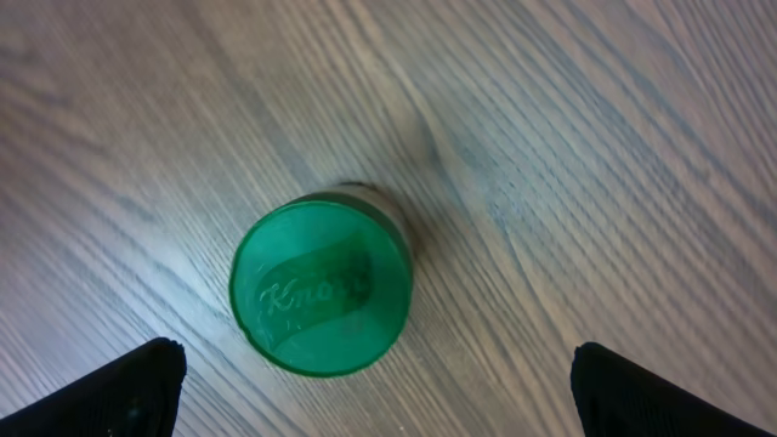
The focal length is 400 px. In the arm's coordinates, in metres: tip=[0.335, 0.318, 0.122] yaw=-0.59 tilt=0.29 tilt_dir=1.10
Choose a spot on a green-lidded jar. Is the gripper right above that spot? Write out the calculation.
Green-lidded jar: pixel (322, 265)
Spot straight below the gripper: (389, 300)
Gap right in the picture: about -0.023 m
Gap up in the picture: about 0.012 m
Picture right, in the arm's axes = (cos(yaw), sin(yaw)) = (cos(-0.59), sin(-0.59)) = (0.831, -0.556)
Picture up, in the arm's axes = (-sin(yaw), cos(yaw)) = (0.556, 0.831)
Move = gap right * picture right + gap up * picture up = -0.023 * (0.831, -0.556) + 0.012 * (0.556, 0.831) = (-0.012, 0.023) m
Target = tip + move = (0.335, 0.318) + (-0.012, 0.023) = (0.323, 0.341) m
Length of the move = sqrt((-0.012)^2 + 0.023^2) = 0.026 m
Lined up (within 0.02 m)? 0.026 >= 0.02, so no
